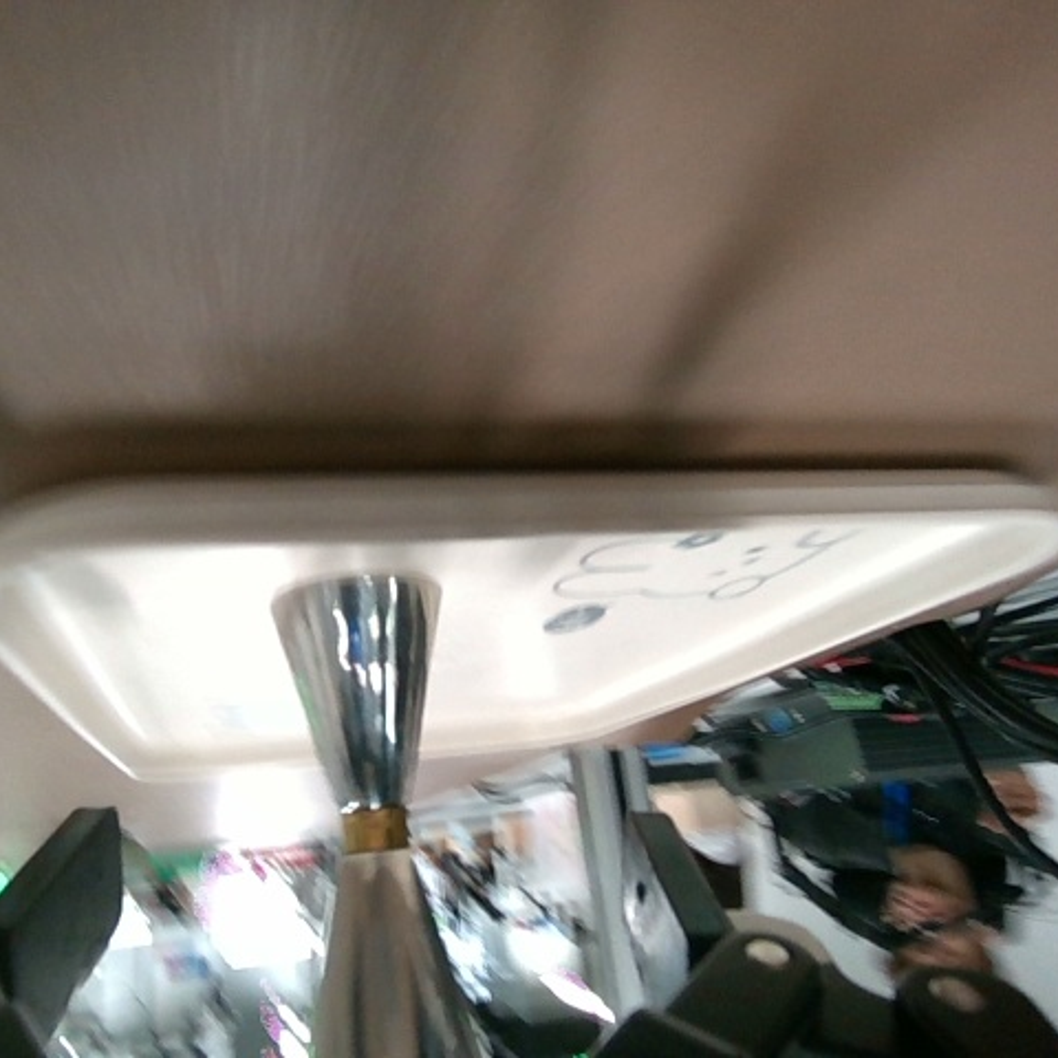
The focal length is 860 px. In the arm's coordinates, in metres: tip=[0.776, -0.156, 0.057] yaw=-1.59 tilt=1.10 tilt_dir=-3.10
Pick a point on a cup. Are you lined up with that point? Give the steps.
Cup: pixel (355, 686)
Going straight down, the gripper lands at: (351, 672)
Error right in the picture ~ 0.001 m
Error up in the picture ~ -0.004 m
Picture right, in the arm's axes = (cos(yaw), sin(yaw)) = (cos(-1.59), sin(-1.59)) = (-0.019, -1.000)
Picture up, in the arm's axes = (-sin(yaw), cos(yaw)) = (1.000, -0.019)
Move = error right * picture right + error up * picture up = 0.001 * (-0.019, -1.000) + (-0.004) * (1.000, -0.019) = (-0.004, -0.001) m
Target = tip + move = (0.776, -0.156) + (-0.004, -0.001) = (0.772, -0.157) m
Length of the move = sqrt((-0.004)**2 + (-0.001)**2) = 0.004 m
Lined up (within 0.02 m)? 0.004 < 0.02, so yes
